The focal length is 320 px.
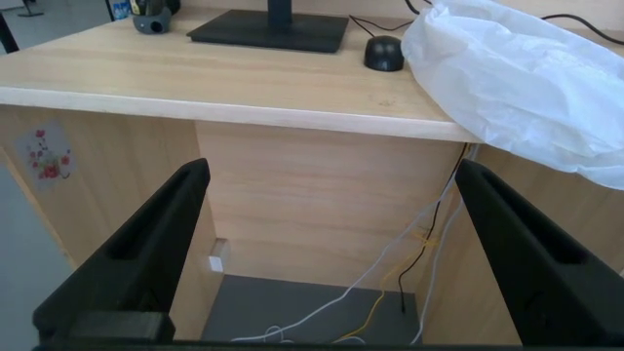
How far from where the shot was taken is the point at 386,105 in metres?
0.310

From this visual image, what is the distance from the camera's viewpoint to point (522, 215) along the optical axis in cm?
10.0

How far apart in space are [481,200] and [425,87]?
227 millimetres

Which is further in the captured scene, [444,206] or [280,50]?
[444,206]

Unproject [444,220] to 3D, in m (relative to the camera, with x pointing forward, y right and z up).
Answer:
(0.913, 0.389, -0.109)

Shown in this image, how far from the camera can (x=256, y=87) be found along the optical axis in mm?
336

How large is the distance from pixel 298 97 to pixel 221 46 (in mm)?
216

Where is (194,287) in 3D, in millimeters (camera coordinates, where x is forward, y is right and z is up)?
(974, -353, -320)

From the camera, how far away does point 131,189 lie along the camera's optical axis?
25.30 inches

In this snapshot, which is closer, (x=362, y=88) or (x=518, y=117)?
(x=518, y=117)

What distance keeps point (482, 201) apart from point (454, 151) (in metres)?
0.757

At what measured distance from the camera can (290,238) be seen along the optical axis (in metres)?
1.058

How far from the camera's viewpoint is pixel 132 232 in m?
0.089

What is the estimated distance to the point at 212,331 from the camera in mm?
1058

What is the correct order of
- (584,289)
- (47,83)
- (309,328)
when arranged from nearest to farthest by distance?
1. (584,289)
2. (47,83)
3. (309,328)

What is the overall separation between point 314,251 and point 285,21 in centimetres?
75.2

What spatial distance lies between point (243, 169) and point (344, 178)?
291 millimetres

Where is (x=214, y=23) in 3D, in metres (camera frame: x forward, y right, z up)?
(0.507, -0.154, 0.257)

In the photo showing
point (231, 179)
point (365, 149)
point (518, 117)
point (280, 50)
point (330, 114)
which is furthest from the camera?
point (231, 179)

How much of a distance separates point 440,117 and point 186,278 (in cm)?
85.9

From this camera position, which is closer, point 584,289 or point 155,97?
point 584,289

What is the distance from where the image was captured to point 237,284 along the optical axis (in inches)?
46.22

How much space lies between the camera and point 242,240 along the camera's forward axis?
3.578 ft
